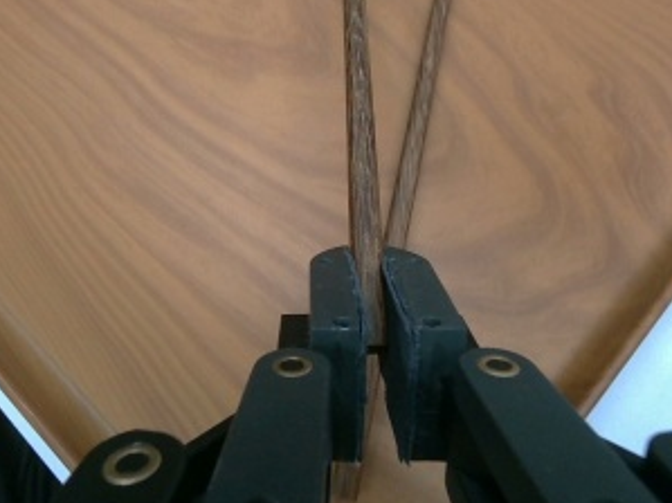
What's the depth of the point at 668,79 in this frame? The depth is 0.16 meters.
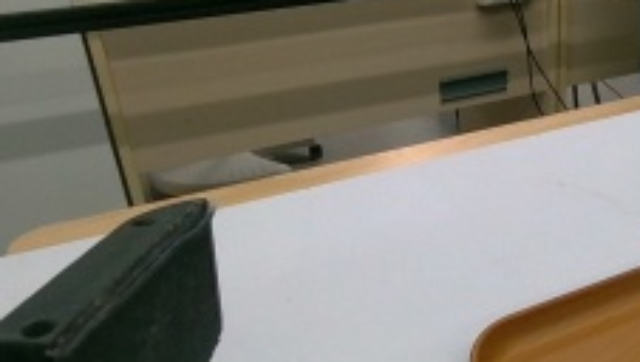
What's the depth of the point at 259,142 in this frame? The depth is 1.51 meters.
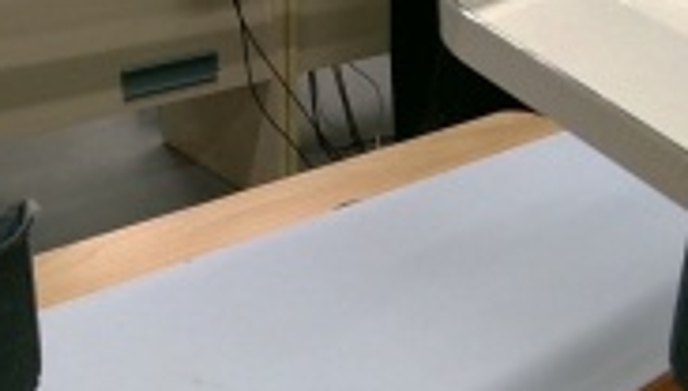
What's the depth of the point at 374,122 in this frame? The depth is 2.05 meters.
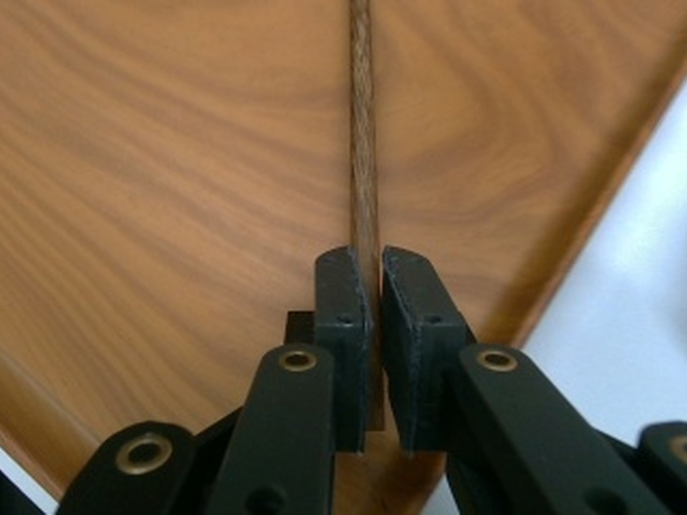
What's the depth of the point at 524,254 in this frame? The depth is 0.13 meters.
